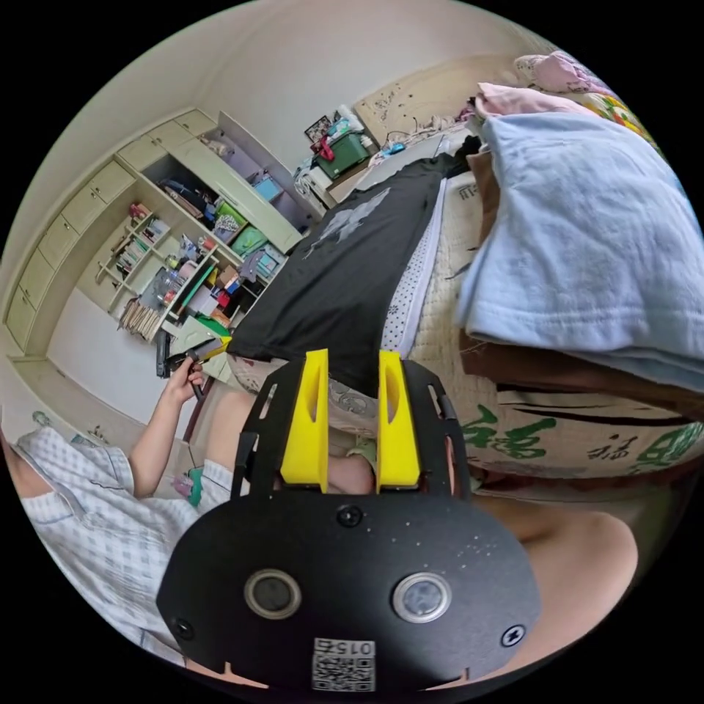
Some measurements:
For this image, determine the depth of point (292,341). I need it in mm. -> 341
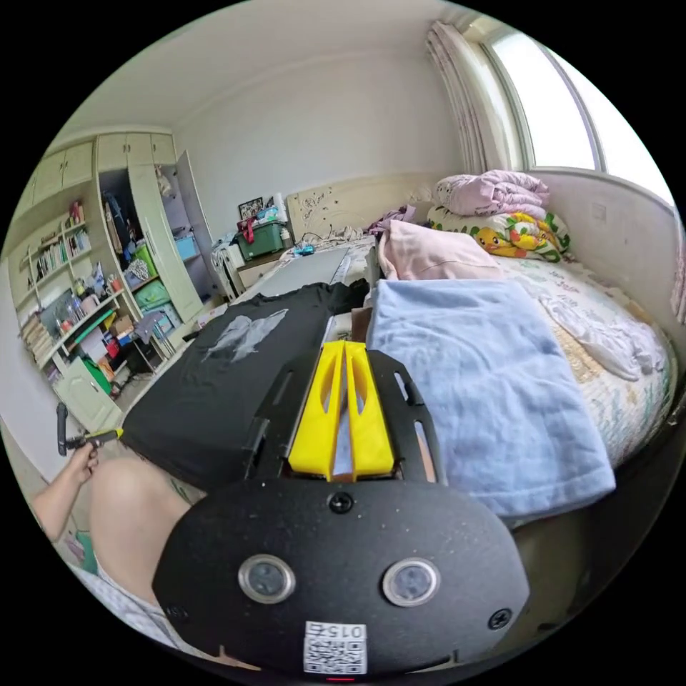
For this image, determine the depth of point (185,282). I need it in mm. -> 2190
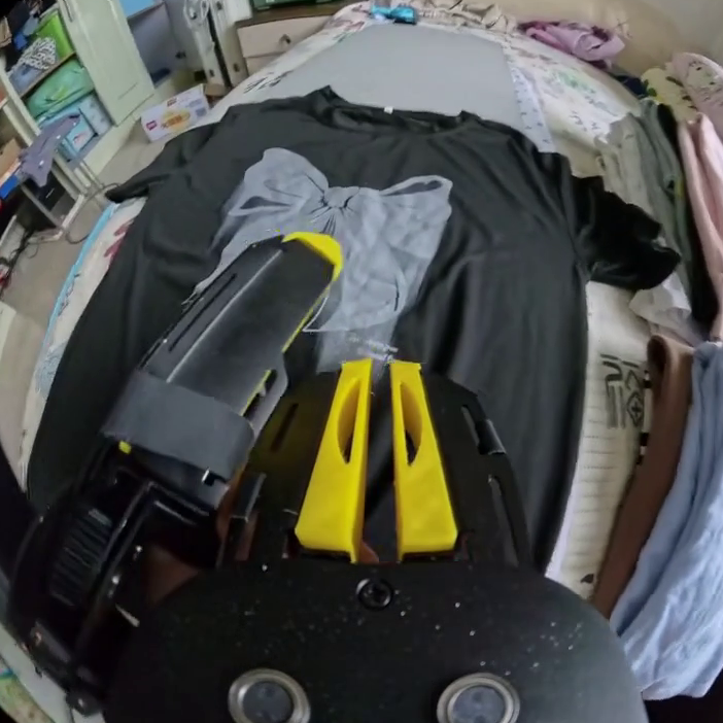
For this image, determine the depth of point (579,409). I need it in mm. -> 214
